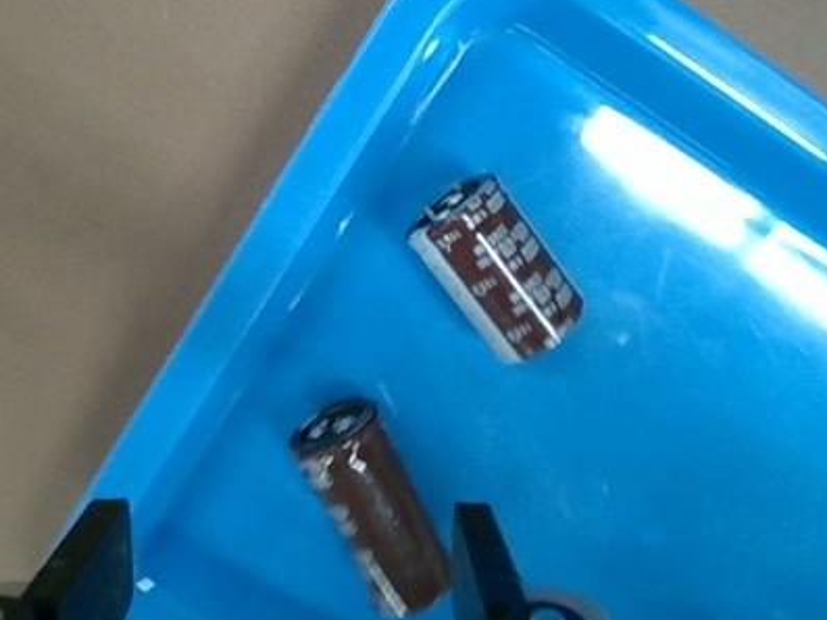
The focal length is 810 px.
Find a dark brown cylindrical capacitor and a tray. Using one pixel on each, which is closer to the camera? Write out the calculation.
Dark brown cylindrical capacitor: pixel (348, 460), depth: about 22.9 cm
Tray: pixel (719, 458), depth: about 25.8 cm
Comparison: 22.9 < 25.8
Answer: dark brown cylindrical capacitor
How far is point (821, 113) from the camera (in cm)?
20.2
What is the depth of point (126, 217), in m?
0.245
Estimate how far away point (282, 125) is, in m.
0.237
